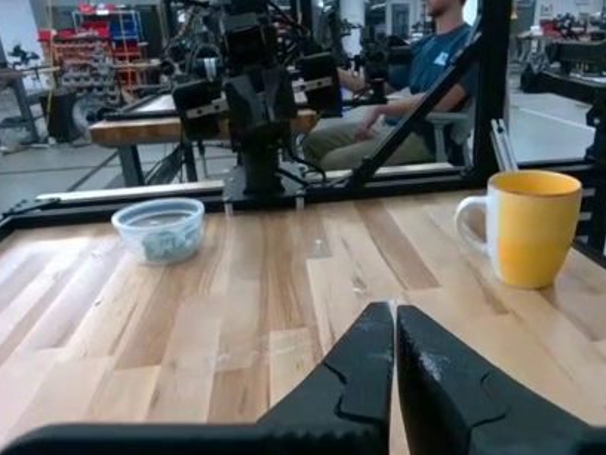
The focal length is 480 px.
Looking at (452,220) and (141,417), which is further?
(452,220)

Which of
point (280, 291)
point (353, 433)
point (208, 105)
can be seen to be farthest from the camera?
point (208, 105)

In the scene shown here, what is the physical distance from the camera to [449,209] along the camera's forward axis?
2.255 ft

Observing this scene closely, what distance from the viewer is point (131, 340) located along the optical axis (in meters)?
0.444

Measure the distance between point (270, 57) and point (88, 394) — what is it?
39.4 cm

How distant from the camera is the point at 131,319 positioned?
1.569 ft

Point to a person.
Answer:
(428, 43)

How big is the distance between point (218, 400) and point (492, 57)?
60.6cm

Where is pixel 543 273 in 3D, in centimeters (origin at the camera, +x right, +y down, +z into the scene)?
(23.7, 4.5, 44.8)

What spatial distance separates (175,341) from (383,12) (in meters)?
4.087

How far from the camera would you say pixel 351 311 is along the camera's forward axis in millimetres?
452

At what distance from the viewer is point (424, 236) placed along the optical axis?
1.979 feet

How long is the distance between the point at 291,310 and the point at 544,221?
0.253m

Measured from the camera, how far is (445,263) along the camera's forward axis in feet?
1.741

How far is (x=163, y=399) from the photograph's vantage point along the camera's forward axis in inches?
14.28

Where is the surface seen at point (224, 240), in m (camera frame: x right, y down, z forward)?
(-0.100, 0.018, 0.642)

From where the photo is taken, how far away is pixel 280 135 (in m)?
0.725

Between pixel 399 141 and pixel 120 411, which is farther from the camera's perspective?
pixel 399 141
